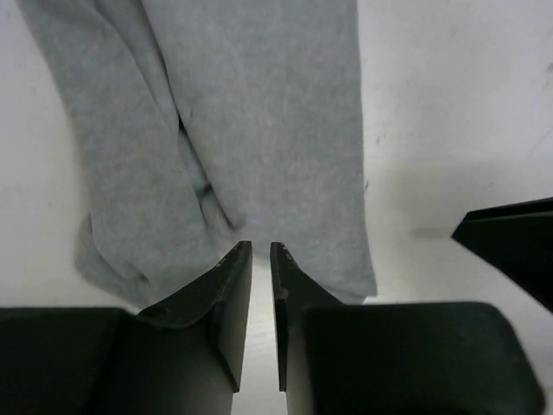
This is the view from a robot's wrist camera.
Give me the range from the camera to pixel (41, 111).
201 mm

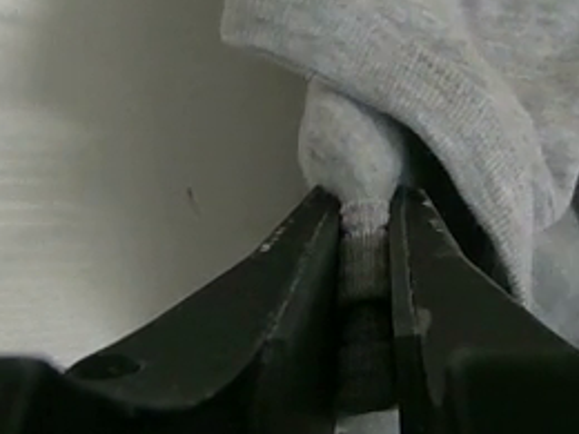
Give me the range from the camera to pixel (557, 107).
199 mm

